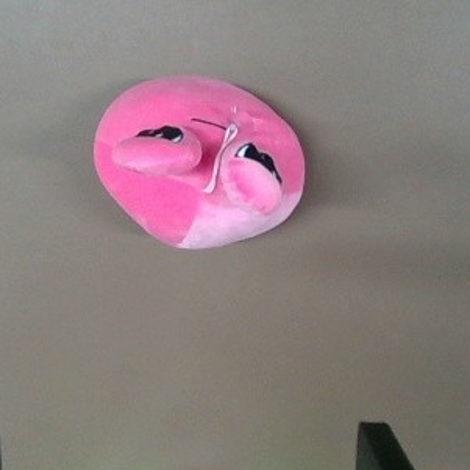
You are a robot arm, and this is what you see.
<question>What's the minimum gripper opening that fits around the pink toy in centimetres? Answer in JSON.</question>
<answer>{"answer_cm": 18.4}</answer>
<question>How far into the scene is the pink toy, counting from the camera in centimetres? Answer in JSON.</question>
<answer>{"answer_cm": 43.4}</answer>
